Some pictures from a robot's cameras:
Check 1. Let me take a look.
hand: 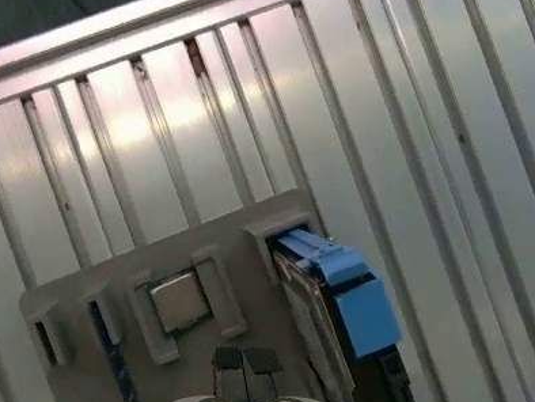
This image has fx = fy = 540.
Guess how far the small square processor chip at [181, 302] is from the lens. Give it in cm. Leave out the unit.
35.2

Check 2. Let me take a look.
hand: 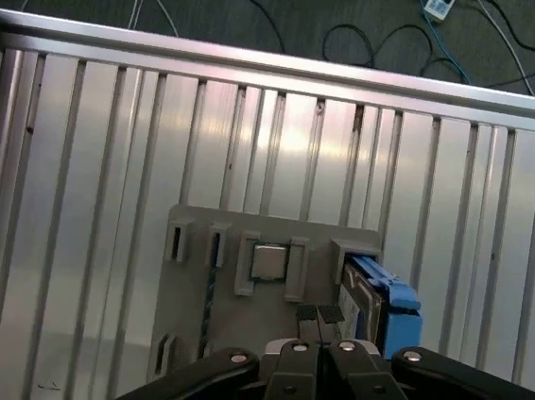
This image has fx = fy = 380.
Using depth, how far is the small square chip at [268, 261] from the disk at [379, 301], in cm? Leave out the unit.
15.2

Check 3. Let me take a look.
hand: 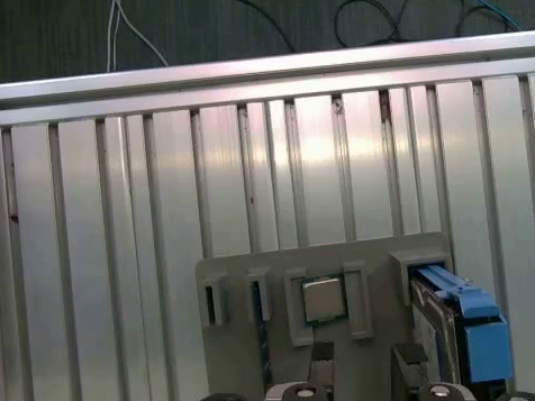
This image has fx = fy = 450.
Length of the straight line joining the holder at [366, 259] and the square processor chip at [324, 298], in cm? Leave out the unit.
4.6

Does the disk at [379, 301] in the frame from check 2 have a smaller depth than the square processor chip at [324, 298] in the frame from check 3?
yep

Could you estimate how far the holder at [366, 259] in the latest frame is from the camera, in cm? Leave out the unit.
36.1

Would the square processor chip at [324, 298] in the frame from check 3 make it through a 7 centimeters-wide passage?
yep

